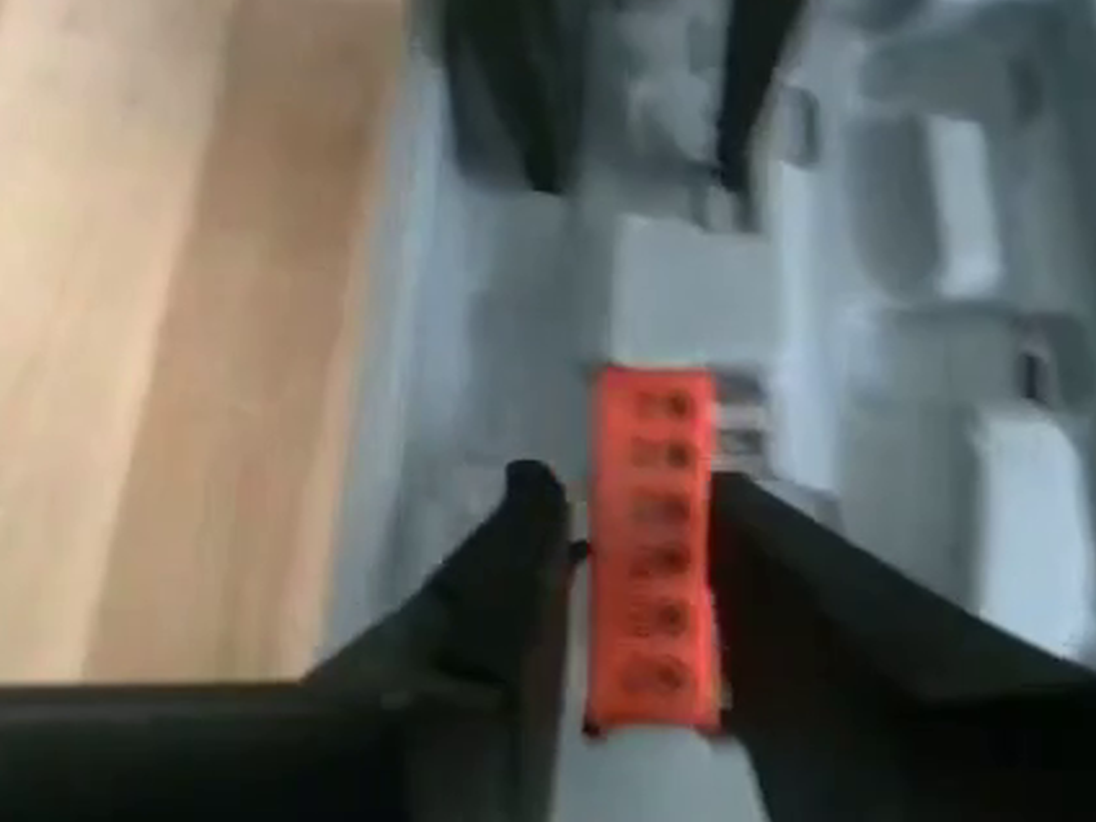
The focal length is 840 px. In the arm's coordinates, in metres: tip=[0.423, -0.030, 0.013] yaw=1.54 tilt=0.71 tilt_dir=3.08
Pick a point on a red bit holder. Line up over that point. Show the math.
Red bit holder: at (655, 580)
Going straight down, the gripper lands at: (648, 512)
Offset right in the picture ~ 0.000 m
Offset up in the picture ~ -0.009 m
Picture right, in the arm's axes = (cos(yaw), sin(yaw)) = (cos(1.54), sin(1.54)) = (0.031, 1.000)
Picture up, in the arm's axes = (-sin(yaw), cos(yaw)) = (-1.000, 0.031)
Move = offset right * picture right + offset up * picture up = 0.000 * (0.031, 1.000) + (-0.009) * (-1.000, 0.031) = (0.009, 0.000) m
New position = tip + move = (0.423, -0.030) + (0.009, 0.000) = (0.432, -0.030) m
Distance to move = sqrt(0.009**2 + 0.000**2) = 0.009 m
Lined up before moving (within 0.02 m)? 0.009 < 0.02, so yes
